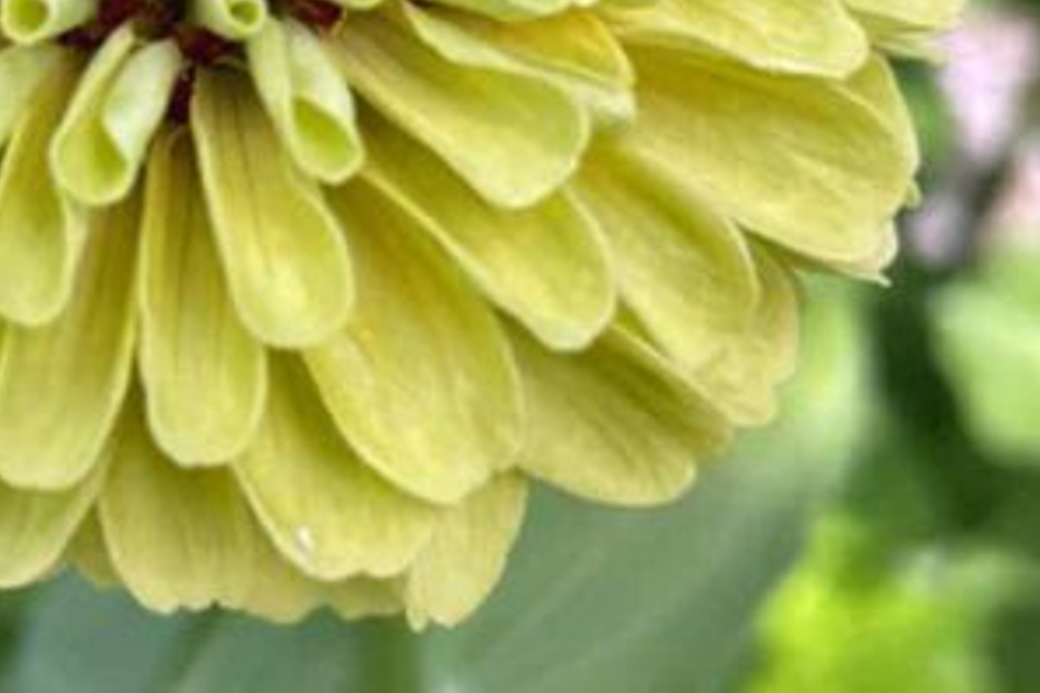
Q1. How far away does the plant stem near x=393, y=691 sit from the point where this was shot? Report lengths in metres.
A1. 0.187

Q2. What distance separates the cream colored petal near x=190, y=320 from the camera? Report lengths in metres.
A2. 0.148

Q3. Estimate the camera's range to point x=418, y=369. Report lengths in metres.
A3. 0.149

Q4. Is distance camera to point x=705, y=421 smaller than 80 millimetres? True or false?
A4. false

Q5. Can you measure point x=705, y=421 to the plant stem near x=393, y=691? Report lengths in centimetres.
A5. 4.1

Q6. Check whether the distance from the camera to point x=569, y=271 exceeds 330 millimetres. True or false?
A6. false

